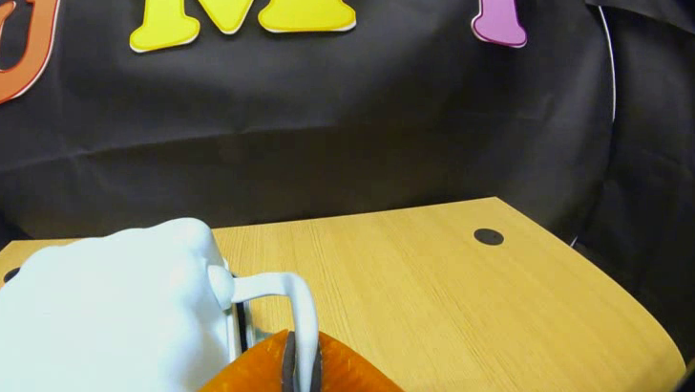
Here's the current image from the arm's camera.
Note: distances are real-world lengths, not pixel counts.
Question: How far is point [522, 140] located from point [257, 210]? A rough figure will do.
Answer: about 551 mm

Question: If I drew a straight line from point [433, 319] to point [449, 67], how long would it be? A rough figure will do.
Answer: about 432 mm

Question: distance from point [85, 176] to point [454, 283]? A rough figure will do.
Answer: about 593 mm

